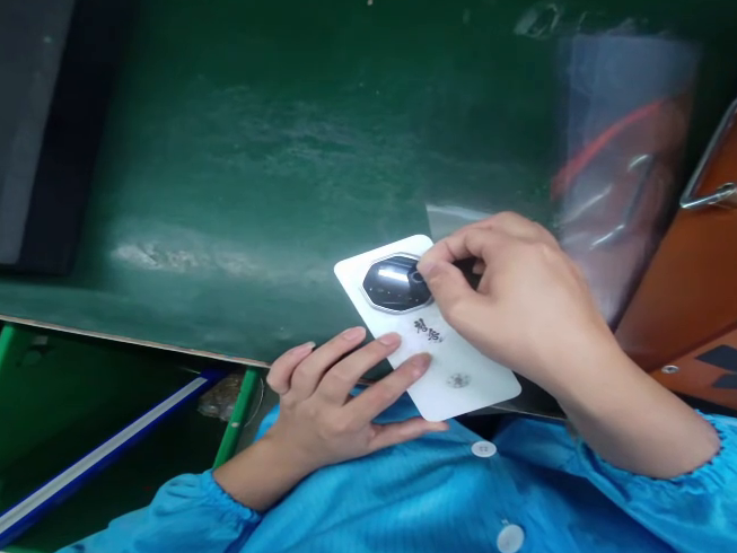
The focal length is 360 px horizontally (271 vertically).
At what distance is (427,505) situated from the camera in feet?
0.665

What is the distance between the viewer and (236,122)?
0.296 meters

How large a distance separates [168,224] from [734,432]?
1.256ft

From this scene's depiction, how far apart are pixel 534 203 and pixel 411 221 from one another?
90 mm

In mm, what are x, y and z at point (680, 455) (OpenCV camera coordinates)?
(146, 111, 159)

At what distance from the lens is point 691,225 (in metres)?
0.255

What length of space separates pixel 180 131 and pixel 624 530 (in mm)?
477

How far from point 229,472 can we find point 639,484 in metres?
0.277

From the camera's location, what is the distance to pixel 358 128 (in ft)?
0.967

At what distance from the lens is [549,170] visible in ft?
0.954

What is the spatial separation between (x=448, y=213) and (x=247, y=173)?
0.150 metres

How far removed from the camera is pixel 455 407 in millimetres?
244

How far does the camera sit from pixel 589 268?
310 mm

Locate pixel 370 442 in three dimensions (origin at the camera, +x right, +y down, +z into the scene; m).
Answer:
(0.002, 0.166, 0.247)

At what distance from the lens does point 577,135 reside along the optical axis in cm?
29.8

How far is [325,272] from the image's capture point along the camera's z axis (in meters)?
0.262

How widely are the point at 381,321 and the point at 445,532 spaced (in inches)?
7.10

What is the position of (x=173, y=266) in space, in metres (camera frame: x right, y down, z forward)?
(-0.142, -0.008, 0.260)
